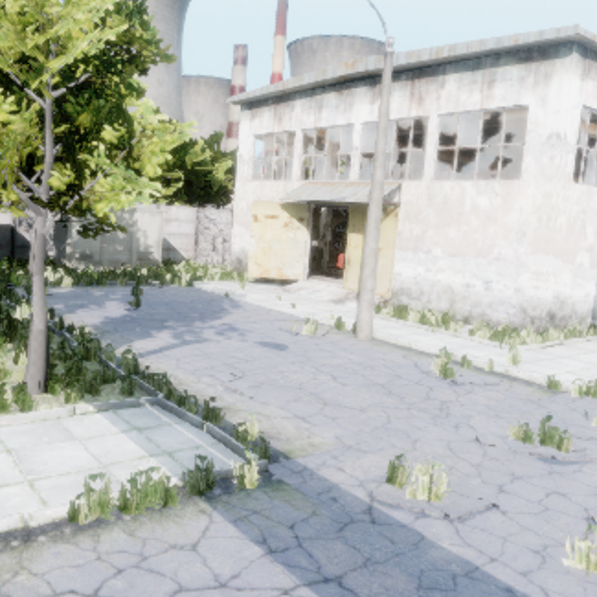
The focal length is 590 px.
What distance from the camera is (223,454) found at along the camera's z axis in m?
8.81

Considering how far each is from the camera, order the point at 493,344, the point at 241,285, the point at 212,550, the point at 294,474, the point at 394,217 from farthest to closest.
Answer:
1. the point at 241,285
2. the point at 394,217
3. the point at 493,344
4. the point at 294,474
5. the point at 212,550

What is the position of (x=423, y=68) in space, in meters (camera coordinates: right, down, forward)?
(4.94, -9.37, 23.97)

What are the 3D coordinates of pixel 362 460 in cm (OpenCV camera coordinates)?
(90, 236, 903)

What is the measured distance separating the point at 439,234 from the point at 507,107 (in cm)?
519

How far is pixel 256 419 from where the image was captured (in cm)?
1043

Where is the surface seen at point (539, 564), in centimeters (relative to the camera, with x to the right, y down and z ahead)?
(257, 288, 693)

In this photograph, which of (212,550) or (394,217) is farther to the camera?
(394,217)

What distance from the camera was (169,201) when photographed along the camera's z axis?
3759cm

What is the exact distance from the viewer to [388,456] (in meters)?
9.47

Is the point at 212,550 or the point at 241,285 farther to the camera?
the point at 241,285

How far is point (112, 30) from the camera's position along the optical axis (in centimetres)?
947

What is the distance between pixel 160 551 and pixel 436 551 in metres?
3.04

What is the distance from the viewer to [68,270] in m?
26.1

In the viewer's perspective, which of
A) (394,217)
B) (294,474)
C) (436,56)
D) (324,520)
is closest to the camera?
(324,520)

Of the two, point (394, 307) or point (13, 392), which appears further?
point (394, 307)

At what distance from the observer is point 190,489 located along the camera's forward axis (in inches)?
291

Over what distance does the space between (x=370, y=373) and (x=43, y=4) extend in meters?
10.3

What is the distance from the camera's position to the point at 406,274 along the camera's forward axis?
25026mm

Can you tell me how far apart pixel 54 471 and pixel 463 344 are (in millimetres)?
14228

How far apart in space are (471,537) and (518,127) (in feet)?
116

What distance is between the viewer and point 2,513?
6512 millimetres

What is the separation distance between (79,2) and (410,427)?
9.26 metres
